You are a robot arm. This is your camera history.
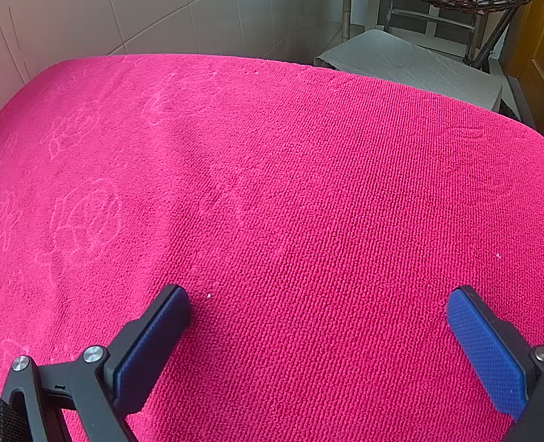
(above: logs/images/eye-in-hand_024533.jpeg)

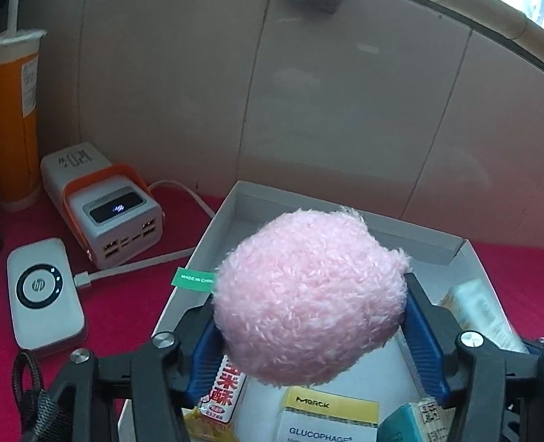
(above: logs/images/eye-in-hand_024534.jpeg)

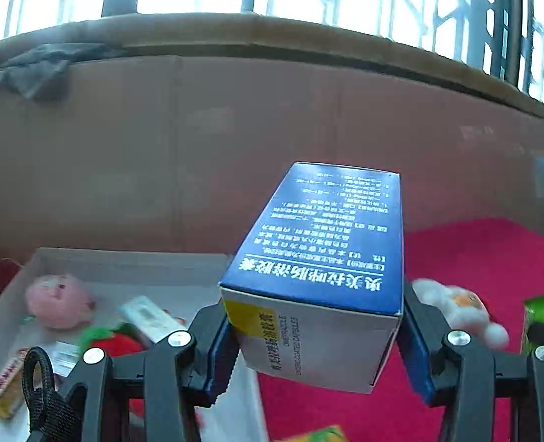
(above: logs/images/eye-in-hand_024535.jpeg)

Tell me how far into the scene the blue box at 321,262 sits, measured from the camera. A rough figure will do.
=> 9 cm
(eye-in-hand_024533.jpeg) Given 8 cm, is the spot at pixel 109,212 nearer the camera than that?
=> no
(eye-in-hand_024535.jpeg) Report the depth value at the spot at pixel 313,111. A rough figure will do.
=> 35 cm
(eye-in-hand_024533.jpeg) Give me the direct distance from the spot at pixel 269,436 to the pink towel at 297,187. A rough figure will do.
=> 10 cm
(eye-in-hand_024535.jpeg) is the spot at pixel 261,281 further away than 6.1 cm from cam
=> yes
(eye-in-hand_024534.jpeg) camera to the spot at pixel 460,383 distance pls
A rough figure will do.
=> 6 cm
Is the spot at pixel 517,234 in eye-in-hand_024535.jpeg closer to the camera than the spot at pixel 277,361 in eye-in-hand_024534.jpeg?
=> no
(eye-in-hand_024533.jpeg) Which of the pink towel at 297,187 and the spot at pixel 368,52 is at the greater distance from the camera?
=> the spot at pixel 368,52
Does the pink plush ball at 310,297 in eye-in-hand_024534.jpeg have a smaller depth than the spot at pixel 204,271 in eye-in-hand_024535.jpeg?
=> yes
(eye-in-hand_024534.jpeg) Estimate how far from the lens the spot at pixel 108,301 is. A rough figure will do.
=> 20 cm
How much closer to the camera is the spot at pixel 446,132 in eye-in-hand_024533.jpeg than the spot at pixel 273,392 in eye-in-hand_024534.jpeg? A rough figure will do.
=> 3 cm
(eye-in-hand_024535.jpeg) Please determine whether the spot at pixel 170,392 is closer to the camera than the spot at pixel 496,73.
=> yes
